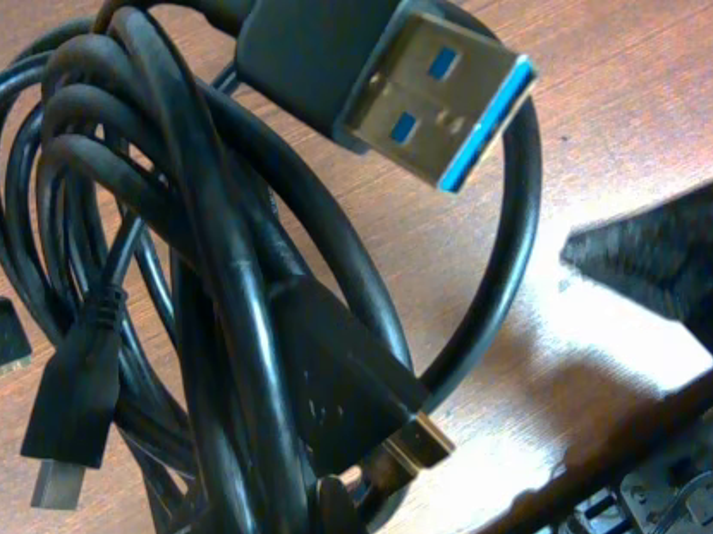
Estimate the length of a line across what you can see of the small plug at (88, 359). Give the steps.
Physical size ≈ 4.2 cm
Edges: (58, 464), (109, 288)
Size in the image = √((109 − 58)² + (464 − 288)²) = 183 px
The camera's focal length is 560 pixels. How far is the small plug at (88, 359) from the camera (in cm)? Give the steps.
Depth = focal length × physical size ÷ size in the image = 560 × 4.2 ÷ 183 = 12.9 cm
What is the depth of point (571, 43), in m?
0.399
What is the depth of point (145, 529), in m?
0.350
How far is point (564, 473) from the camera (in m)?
0.384
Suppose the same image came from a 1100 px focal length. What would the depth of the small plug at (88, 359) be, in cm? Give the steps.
Depth = focal length × physical size ÷ size in the image = 1100 × 4.2 ÷ 183 = 25.2 cm
